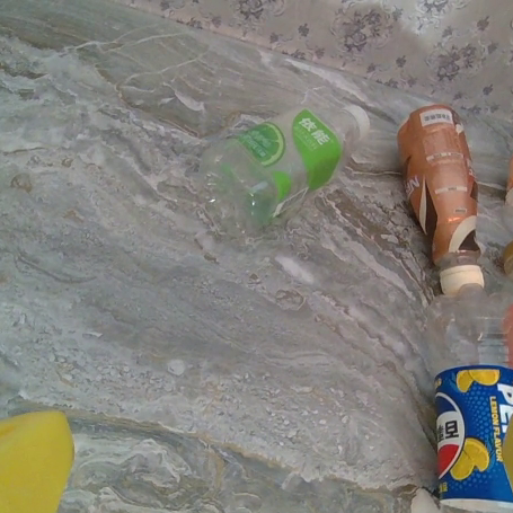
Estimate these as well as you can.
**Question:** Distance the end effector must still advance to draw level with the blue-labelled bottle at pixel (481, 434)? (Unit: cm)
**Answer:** Around 12.1 centimetres

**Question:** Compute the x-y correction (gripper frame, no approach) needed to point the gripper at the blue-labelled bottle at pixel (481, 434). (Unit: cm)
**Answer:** 11.3 centimetres to the right, 12.3 centimetres down

